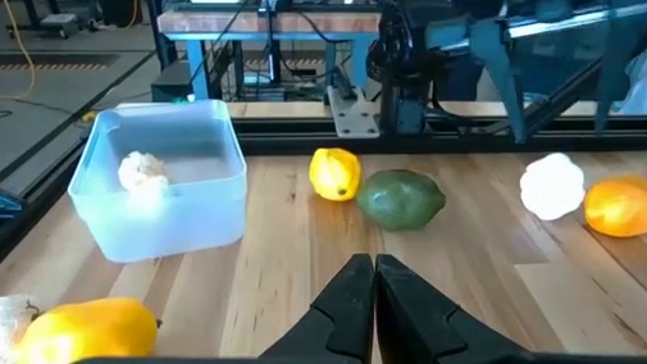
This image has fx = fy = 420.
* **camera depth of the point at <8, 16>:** 179.2 inches
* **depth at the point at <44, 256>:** 13.2 inches
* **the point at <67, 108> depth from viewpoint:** 119.5 inches
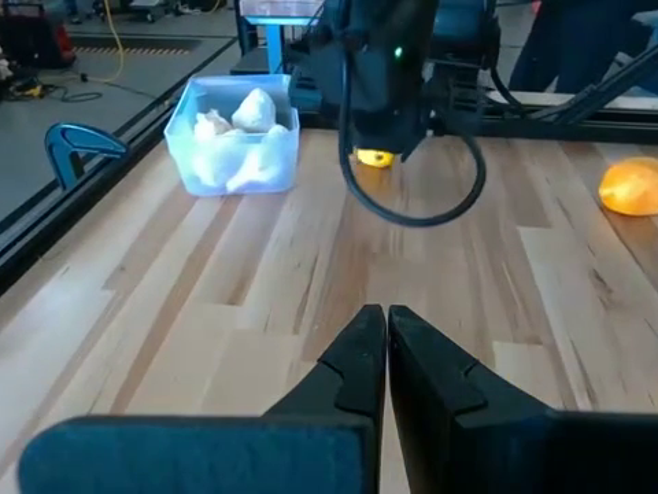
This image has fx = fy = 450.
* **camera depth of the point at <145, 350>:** 11.7 inches
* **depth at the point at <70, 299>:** 13.3 inches
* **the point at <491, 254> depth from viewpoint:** 14.6 inches
